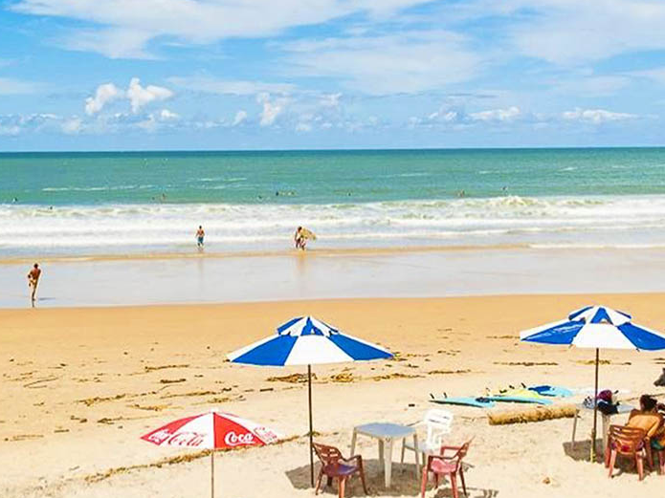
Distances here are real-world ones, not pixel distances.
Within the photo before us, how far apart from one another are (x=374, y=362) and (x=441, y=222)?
3292 centimetres

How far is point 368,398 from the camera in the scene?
14.7 meters

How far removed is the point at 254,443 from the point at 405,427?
9.94ft

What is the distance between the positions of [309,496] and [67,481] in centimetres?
285

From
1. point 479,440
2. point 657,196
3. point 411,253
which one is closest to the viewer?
point 479,440

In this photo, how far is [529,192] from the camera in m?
75.1

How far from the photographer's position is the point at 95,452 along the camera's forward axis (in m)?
11.9

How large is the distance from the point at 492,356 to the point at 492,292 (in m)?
8.56

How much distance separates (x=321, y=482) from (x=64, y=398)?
6113 millimetres

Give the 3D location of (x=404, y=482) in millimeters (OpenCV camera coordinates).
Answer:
(828, 2716, 10876)

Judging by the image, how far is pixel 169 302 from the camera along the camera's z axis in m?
24.7

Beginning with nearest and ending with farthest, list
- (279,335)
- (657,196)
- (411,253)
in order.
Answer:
(279,335)
(411,253)
(657,196)

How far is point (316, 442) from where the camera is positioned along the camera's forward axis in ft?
39.7

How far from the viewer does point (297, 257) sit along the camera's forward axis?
3505 cm

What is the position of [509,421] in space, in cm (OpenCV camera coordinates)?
(241, 236, 1287)

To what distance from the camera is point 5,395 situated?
1498cm

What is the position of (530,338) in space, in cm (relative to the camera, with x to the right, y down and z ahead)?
(237, 108, 1127)

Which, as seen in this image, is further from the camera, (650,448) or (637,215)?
(637,215)

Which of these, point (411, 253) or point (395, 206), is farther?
point (395, 206)

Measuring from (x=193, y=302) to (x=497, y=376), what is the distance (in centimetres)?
1068

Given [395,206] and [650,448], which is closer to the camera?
[650,448]

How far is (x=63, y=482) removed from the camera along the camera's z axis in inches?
418

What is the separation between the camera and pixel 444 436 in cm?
1216
